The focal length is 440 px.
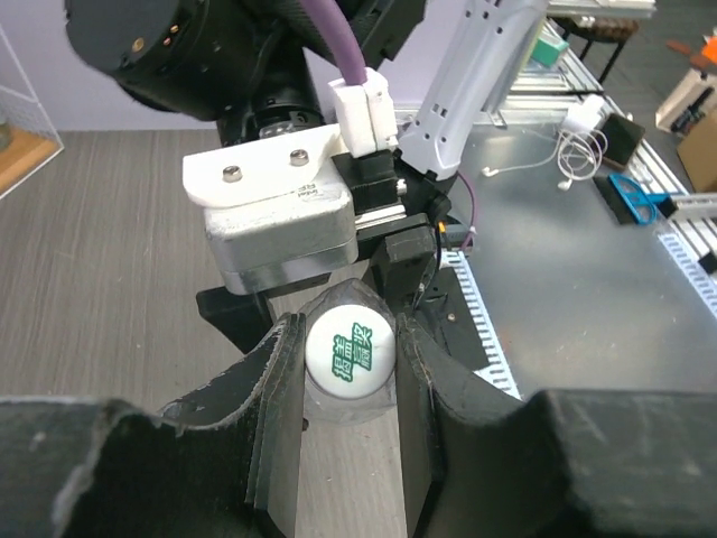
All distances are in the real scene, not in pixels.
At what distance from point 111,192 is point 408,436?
0.630m

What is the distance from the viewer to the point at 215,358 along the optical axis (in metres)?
0.485

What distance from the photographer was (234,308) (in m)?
0.174

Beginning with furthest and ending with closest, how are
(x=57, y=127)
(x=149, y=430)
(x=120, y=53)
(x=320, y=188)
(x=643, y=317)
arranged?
(x=57, y=127)
(x=643, y=317)
(x=120, y=53)
(x=320, y=188)
(x=149, y=430)

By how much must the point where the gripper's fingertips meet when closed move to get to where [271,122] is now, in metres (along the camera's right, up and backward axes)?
(-0.037, 0.086, -0.051)

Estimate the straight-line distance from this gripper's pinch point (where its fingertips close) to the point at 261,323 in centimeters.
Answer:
6.0

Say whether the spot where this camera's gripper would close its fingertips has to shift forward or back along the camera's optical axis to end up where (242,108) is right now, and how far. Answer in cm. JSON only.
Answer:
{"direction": "forward", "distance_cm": 4.5}

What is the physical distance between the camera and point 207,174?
12.6cm

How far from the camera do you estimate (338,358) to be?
13.0 cm

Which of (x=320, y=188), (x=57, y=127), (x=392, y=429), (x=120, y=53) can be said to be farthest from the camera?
(x=57, y=127)

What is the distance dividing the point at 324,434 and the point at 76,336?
29.1 centimetres

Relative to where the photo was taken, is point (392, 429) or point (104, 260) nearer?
point (392, 429)

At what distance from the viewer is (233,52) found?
169 millimetres

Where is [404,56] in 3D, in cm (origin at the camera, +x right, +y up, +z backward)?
(7.5, 35.2, -71.8)

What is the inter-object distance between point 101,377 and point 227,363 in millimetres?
129

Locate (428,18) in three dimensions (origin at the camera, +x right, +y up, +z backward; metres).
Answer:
(0.105, 0.386, -0.666)

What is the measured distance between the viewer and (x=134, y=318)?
499mm

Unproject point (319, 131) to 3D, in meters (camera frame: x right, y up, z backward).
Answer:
(-0.012, 0.043, -0.134)

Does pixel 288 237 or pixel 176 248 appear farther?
pixel 176 248

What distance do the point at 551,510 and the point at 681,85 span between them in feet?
9.962

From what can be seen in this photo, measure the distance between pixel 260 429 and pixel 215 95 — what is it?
0.502ft

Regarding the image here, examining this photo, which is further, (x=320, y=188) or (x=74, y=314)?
(x=74, y=314)

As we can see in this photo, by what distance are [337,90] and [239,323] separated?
10.6 cm

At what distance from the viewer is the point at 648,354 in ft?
1.847

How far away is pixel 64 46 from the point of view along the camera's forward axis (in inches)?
23.47

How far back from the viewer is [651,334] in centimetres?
58.2

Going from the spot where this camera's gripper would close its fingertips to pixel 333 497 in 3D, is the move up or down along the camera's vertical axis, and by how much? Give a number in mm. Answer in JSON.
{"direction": "down", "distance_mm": 199}
